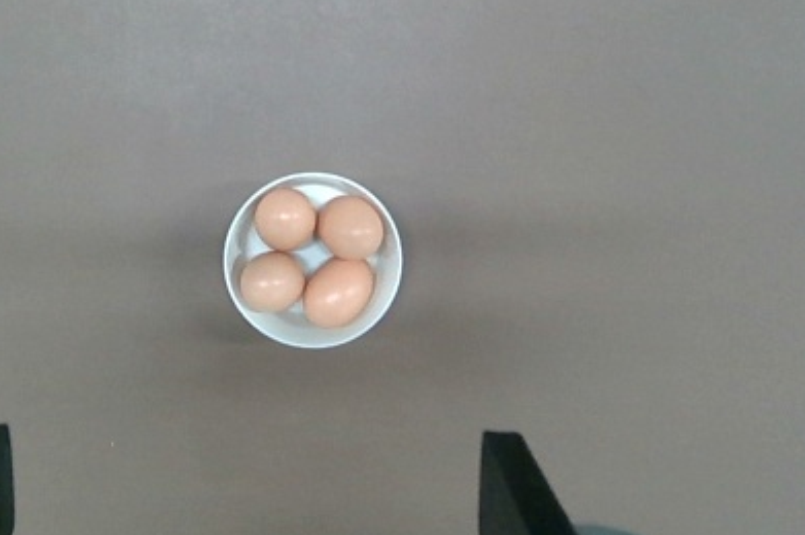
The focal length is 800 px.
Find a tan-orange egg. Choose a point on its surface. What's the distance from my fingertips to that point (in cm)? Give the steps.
Where the fingertips would meet: pixel (253, 447), depth ~ 16.4 cm
Tan-orange egg: pixel (285, 215), depth ~ 52.8 cm
Ahead = object depth - fingertip depth = 52.8 - 16.4 = 36.4 cm
Right of the fingertips ~ -0.3 cm
Down from the fingertips ~ -2.2 cm
Straight-line distance = sqrt(ahead**2 + right**2 + down**2) = sqrt(36.4**2 + (-0.3)**2 + (-2.2)**2) = 36.5 cm
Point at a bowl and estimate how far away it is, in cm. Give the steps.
Pixel: (289, 328)
Edge pixels: (223, 261), (402, 261)
Apparent span = 402 - 223 = 179 px
Actual span ~ 12.2 cm
Depth = focal length * actual span / apparent span = 800 * 12.2 / 179 = 54.5 cm
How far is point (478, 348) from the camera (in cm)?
59.0
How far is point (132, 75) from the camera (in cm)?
57.1
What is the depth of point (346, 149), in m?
0.577
